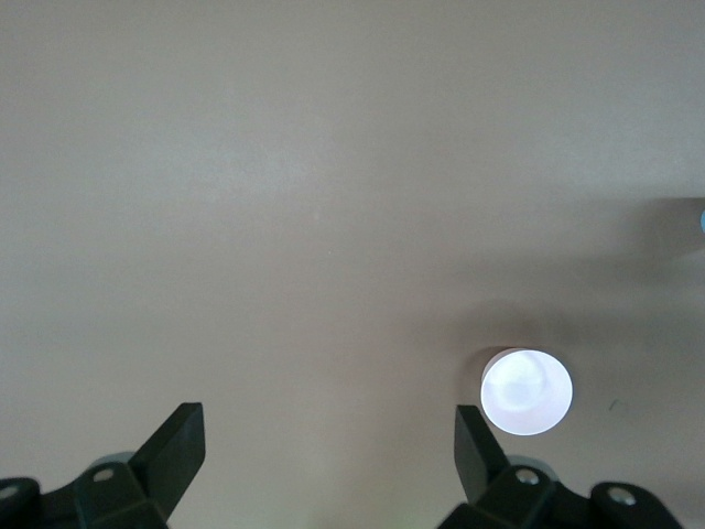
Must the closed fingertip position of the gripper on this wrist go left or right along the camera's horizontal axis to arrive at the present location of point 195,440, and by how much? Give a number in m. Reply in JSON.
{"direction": "left", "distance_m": 0.044}

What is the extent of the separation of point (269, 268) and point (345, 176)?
165mm

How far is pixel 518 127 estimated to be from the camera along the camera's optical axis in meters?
0.552

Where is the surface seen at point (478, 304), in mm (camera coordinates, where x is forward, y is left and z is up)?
(590, -170, -49)

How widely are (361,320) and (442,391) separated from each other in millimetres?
156

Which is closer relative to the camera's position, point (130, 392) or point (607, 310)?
point (607, 310)

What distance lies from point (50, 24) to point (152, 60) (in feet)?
0.477

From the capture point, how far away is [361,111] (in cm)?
56.2

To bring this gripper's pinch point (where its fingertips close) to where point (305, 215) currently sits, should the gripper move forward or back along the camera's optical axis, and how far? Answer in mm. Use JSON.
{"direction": "forward", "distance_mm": 422}

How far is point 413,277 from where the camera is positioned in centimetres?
59.0

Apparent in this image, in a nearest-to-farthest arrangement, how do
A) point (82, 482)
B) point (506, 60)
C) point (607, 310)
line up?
point (82, 482) → point (506, 60) → point (607, 310)

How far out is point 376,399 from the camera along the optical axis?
2.033 ft

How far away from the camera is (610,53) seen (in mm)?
532

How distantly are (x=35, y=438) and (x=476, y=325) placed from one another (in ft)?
2.292

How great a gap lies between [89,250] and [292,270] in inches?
11.74

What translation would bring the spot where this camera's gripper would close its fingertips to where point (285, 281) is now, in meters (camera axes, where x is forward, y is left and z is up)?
(0.437, 0.088, 0.045)

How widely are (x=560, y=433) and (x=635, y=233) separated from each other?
0.980ft

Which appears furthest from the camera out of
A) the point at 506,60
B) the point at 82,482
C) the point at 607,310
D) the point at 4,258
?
the point at 4,258

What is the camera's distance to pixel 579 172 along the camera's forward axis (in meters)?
0.556

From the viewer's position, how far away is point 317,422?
63.0cm

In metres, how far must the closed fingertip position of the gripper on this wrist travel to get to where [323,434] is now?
0.504

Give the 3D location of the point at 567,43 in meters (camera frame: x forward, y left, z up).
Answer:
(0.534, -0.267, 0.285)

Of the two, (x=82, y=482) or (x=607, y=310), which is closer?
(x=82, y=482)

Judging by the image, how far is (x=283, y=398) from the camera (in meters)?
0.628

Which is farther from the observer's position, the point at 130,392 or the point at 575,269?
the point at 130,392

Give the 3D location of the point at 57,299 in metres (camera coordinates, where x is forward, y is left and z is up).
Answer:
(0.627, 0.442, -0.044)

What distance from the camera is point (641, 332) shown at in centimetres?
58.2
